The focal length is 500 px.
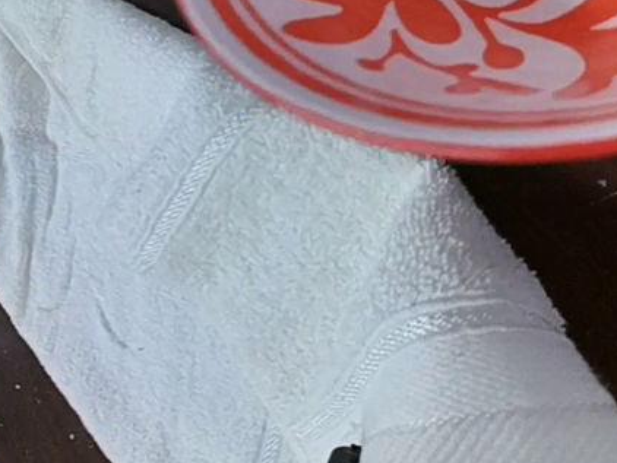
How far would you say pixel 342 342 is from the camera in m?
0.117

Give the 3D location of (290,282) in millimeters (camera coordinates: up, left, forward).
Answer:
(-13, 5, 129)

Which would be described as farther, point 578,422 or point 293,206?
point 293,206

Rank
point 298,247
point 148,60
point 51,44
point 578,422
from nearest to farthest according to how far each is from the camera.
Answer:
point 578,422
point 298,247
point 148,60
point 51,44

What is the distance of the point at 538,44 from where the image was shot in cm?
7.2

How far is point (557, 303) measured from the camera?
0.303 feet

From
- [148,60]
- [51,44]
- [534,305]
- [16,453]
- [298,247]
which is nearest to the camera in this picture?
[534,305]

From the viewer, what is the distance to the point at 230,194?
14.0cm

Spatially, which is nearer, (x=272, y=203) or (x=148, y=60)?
(x=272, y=203)

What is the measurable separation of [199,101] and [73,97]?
3.10 inches

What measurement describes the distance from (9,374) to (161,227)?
206mm

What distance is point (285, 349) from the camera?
131mm

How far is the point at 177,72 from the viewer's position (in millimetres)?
150

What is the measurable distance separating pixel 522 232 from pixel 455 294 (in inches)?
0.91

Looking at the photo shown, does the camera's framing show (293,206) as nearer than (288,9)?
No

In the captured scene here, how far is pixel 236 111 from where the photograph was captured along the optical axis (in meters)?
0.136

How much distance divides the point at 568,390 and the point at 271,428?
0.306ft

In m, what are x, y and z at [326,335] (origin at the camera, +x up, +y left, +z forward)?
(-0.026, -0.004, 0.121)

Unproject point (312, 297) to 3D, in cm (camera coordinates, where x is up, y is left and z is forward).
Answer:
(-1.7, -0.1, 12.5)

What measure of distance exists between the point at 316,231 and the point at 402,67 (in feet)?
0.197

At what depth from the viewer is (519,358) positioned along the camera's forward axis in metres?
0.072

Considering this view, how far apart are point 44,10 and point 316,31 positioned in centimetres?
18.6

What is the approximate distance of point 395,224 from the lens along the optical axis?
4.09 inches
